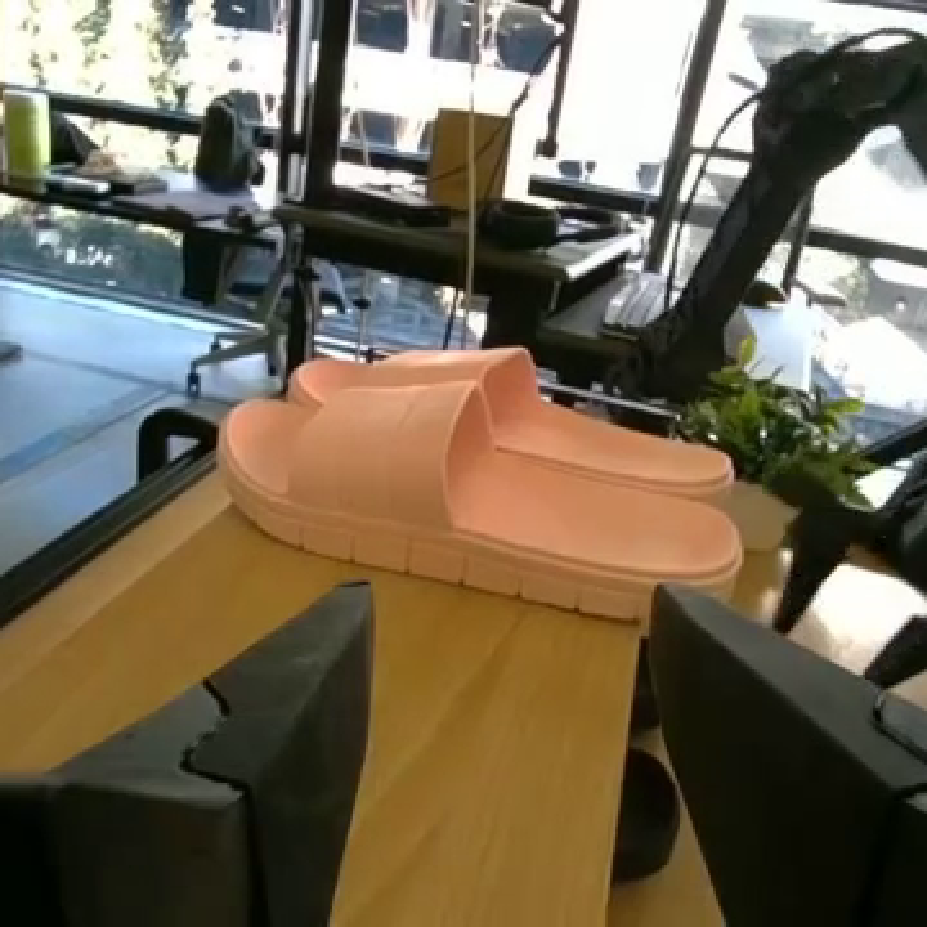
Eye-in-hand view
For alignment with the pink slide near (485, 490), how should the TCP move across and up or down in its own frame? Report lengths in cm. right 0.9 cm, down 8.1 cm
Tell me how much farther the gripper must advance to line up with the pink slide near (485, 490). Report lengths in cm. about 25.5 cm
